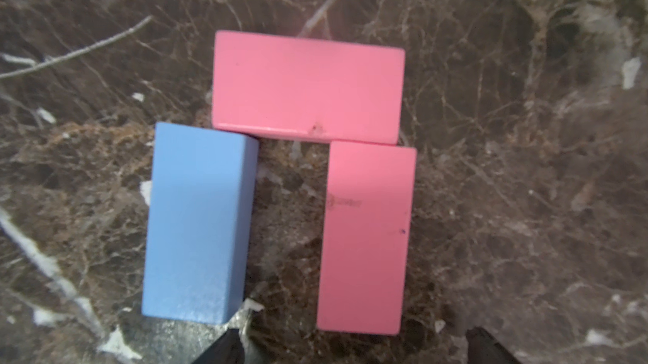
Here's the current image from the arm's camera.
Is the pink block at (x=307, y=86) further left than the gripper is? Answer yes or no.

Yes.

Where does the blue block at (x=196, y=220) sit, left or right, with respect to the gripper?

left

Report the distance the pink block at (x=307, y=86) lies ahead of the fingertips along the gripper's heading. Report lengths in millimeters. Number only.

26

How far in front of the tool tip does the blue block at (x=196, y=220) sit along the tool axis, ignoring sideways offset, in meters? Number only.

0.01

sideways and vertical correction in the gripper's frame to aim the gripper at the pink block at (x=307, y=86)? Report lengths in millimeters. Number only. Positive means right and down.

(-16, -80)

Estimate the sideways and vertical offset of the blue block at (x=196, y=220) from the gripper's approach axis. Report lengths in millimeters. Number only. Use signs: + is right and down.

(-52, -43)

